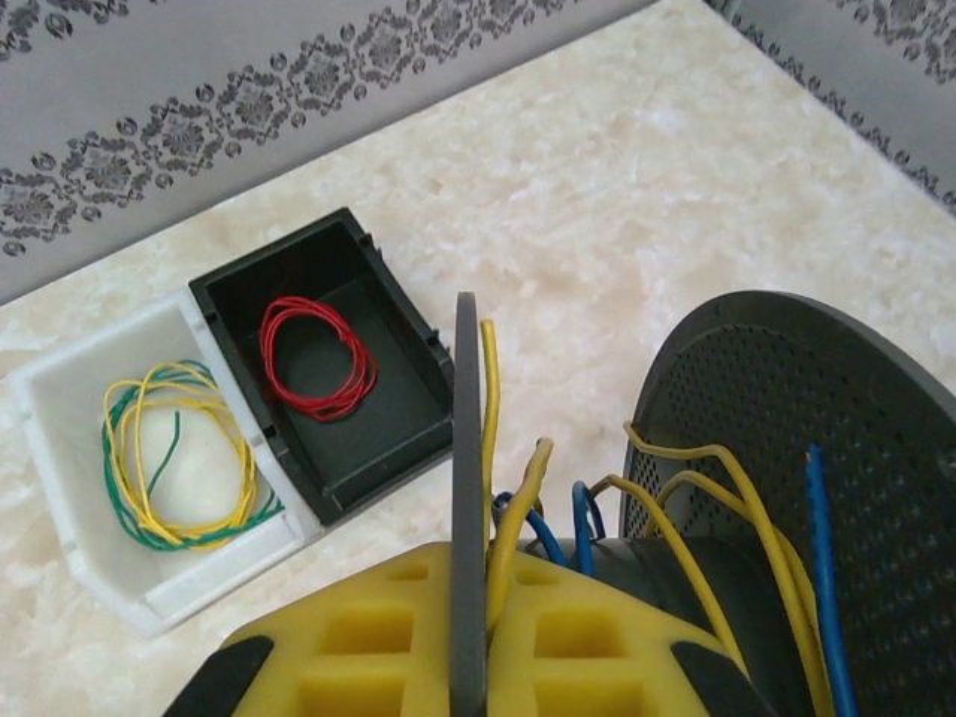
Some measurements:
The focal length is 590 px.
**Question:** How far should the jaws open to grab the black bin at (306,262) in centimeters? Reply in plain English.
**Answer:** 11.9 cm or so.

**Question:** Can you estimate how long the white bin at (154,589) is in centimeters? Reply in plain English.
**Answer:** I'd put the white bin at (154,589) at 18.5 cm.

**Question:** How far does the red coil at (333,407) lie from the point of view of this shot in centimeters? Reply in plain English.
**Answer:** 42.8 cm.

**Question:** Looking at this picture, how long is the black bin at (306,262) in centimeters? Reply in plain English.
**Answer:** 18.5 cm end to end.

**Question:** What's the straight distance from the red coil at (333,407) over to the white bin at (154,589) in centimeters? Reply in plain English.
**Answer:** roughly 15.9 cm

